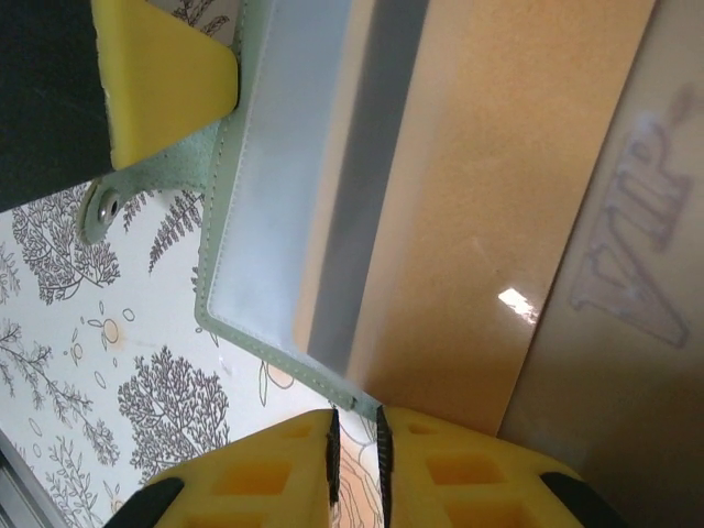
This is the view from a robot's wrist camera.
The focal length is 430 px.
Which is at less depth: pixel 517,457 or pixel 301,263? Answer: pixel 517,457
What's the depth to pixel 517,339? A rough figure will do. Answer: ~76 mm
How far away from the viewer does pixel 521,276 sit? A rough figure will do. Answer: ~74 mm
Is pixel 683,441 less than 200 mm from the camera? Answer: yes
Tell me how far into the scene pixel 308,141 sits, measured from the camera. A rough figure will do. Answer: ~100 mm
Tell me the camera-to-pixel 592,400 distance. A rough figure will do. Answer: ~72 mm
